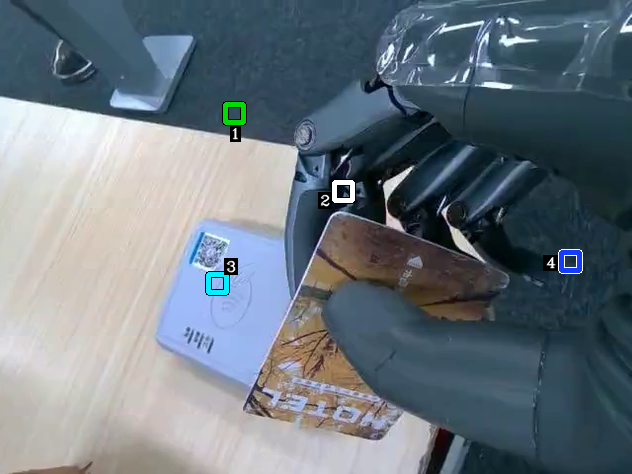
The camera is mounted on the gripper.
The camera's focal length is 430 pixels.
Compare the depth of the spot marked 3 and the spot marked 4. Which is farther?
The spot marked 4
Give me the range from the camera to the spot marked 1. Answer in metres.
1.38 m
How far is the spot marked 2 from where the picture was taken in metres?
0.13 m
